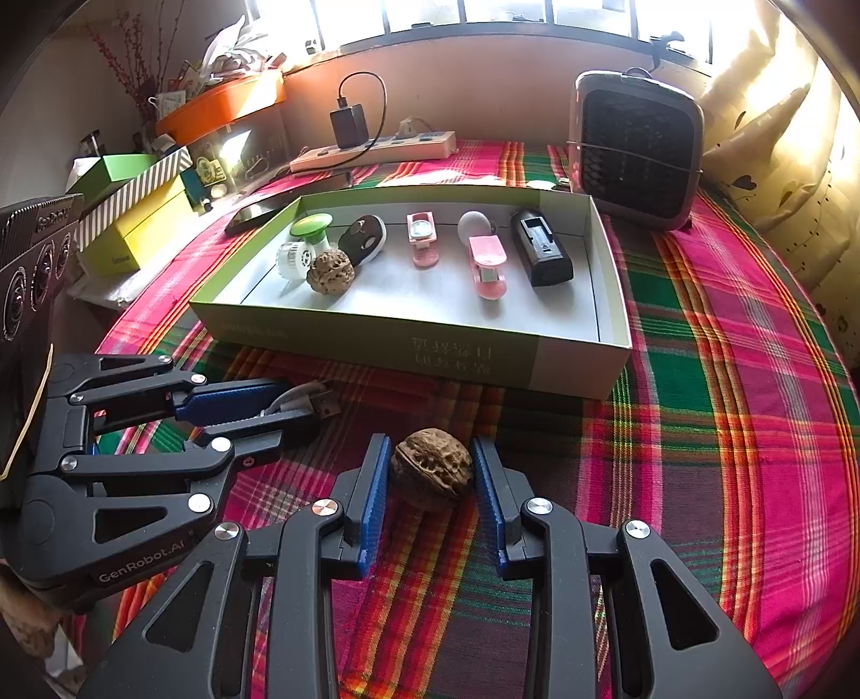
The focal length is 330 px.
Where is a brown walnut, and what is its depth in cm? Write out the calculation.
Position in the image: (431, 466)
Opposite edges: (406, 437), (457, 502)
Apparent span = √((457 − 406)² + (502 − 437)²) = 83 px
True span ≈ 2.8 cm
Depth = focal length × true span / apparent span = 330 × 2.8 / 83 = 11.1 cm
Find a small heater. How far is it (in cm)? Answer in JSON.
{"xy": [634, 144], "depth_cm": 17.8}
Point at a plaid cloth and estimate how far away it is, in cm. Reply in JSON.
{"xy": [440, 622], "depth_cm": 8.8}
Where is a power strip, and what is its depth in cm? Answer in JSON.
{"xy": [425, 147], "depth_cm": 37.1}
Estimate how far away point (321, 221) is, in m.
0.214
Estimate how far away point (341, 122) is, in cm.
37.9
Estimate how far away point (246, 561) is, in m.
0.060
